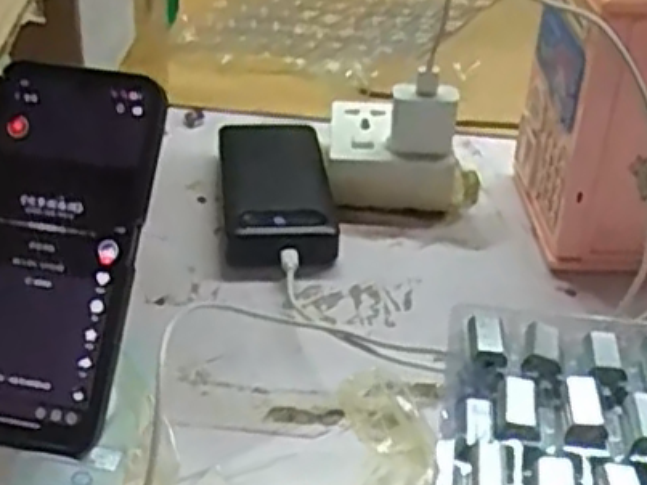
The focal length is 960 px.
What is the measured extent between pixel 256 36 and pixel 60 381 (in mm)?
513

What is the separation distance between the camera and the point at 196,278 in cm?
59.4

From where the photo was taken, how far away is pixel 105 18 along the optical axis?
562 millimetres

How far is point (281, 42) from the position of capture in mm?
829

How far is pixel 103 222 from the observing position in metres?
0.437

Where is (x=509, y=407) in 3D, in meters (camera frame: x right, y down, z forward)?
(0.070, 0.062, 0.359)

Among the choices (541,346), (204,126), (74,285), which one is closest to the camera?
(541,346)

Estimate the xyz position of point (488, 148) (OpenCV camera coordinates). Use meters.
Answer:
(0.127, -0.072, 0.741)

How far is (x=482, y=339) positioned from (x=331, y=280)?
0.214 metres

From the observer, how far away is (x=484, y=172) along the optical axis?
0.717m

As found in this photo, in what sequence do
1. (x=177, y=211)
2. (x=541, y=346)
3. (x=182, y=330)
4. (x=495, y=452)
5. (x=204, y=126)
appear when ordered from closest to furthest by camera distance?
(x=495, y=452), (x=541, y=346), (x=182, y=330), (x=177, y=211), (x=204, y=126)

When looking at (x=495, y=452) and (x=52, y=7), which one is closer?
(x=495, y=452)

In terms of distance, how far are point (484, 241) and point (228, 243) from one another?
6.72 inches

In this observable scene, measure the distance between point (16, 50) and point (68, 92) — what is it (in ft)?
0.102

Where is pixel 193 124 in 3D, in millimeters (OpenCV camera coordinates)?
(-102, -93, 758)

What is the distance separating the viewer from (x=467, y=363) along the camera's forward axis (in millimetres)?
389

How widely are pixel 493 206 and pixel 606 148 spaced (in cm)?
12.4

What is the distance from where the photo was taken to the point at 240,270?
59.9cm

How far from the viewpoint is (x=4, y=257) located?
1.436ft

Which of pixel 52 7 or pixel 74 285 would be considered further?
pixel 52 7

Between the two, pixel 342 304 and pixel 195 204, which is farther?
pixel 195 204

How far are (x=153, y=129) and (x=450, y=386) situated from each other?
17.9cm

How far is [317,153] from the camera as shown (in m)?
0.679
